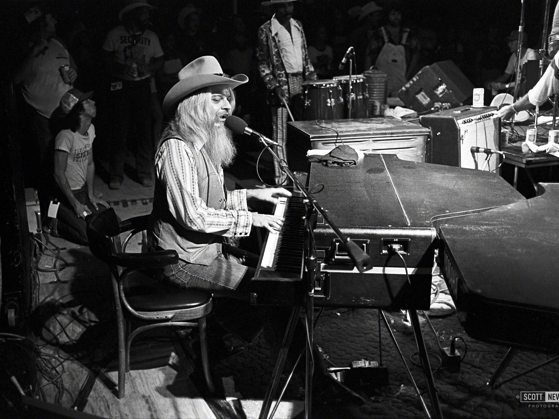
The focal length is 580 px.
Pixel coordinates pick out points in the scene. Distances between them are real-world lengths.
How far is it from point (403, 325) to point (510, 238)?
56.7 inches

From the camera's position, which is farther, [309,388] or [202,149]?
[202,149]

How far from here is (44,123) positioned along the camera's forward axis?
5.44 m

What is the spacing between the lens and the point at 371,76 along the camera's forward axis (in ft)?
22.4

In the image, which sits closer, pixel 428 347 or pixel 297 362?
pixel 297 362

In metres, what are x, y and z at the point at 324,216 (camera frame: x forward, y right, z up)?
(1.94, 0.15, -0.02)

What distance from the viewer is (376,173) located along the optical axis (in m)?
3.04

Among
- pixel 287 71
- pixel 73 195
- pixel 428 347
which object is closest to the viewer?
pixel 428 347

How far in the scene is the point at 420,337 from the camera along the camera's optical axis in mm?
2184

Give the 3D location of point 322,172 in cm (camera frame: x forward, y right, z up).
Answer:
(306, 23, 19)

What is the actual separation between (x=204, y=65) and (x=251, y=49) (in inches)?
173

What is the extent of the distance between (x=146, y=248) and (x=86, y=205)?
1686mm

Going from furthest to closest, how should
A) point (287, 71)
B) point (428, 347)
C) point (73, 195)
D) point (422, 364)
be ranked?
point (287, 71)
point (73, 195)
point (428, 347)
point (422, 364)

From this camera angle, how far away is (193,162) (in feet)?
8.52

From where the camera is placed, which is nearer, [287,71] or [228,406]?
[228,406]

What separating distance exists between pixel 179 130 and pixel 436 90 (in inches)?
176

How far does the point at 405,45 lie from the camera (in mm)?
7831

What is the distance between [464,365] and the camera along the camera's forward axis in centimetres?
297

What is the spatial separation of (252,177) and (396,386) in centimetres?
385

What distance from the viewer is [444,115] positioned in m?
4.70

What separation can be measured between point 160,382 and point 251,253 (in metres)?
0.79

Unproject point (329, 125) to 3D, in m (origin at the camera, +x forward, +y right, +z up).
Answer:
(4.53, 0.39, 0.66)

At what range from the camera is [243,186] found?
5942 millimetres
